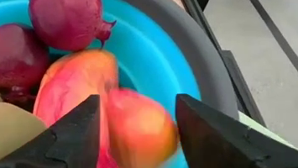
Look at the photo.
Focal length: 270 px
Tell me how far the end effector's fingertips are from the small orange-red fruit near [136, 132]. I need it in centimeters. Return JSON. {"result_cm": 1.8}
